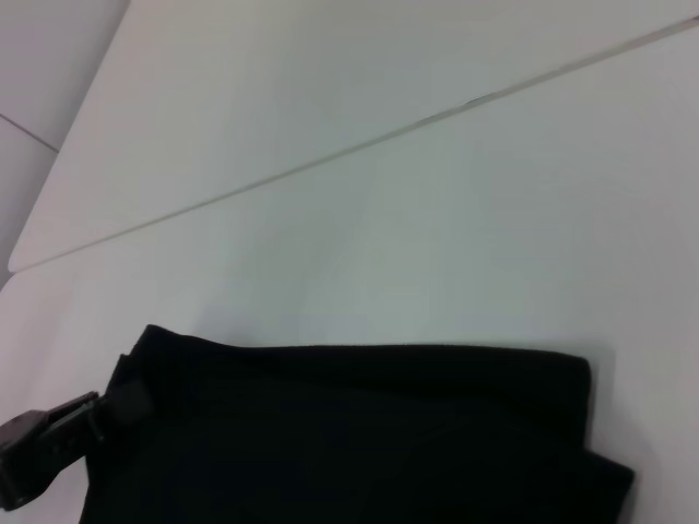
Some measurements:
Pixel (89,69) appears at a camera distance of 890 mm.
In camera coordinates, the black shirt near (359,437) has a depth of 288 mm.
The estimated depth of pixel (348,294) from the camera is 347 mm.
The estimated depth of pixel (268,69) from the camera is 542 mm.
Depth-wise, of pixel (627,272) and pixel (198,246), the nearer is pixel (627,272).
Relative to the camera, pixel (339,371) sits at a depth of 320 mm.
